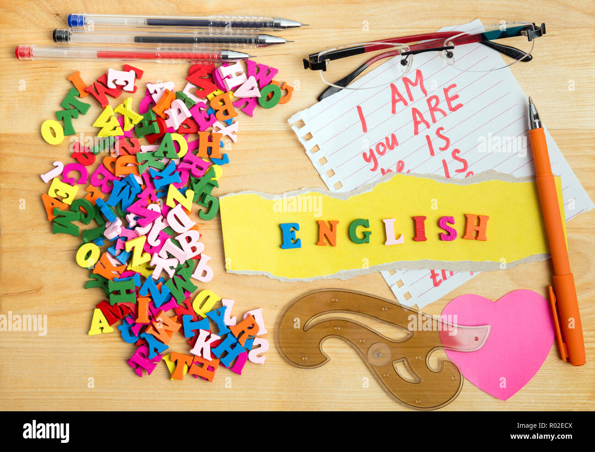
### What's the depth of the eyeglasses in this frame?
(A) 621 mm
(B) 263 mm
(C) 172 mm
(D) 404 mm
B

### what depth is the pen clip at
(A) 127 mm
(B) 1219 mm
(C) 270 mm
(D) 573 mm
C

### How far off is the yellow torn paper strip from whoever took this picture?
(A) 270 mm
(B) 130 mm
A

